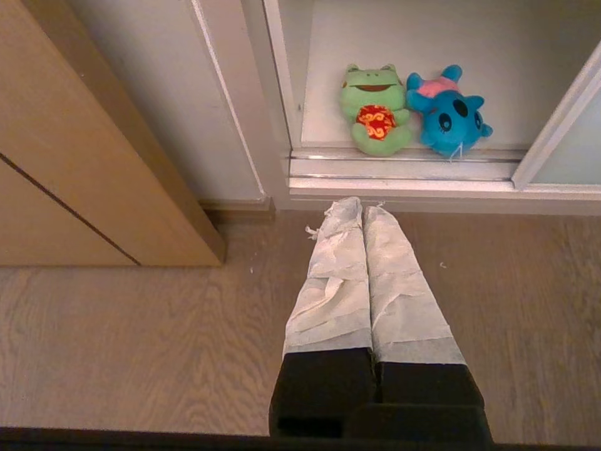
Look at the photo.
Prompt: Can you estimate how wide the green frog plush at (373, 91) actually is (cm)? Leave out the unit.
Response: 11.0

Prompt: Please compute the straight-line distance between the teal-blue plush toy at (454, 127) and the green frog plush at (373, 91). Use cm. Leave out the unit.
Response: 15.9

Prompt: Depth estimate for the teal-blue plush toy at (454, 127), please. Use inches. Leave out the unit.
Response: 27.2

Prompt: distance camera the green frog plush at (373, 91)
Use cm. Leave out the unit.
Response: 73.7

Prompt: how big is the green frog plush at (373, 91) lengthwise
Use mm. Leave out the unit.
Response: 166

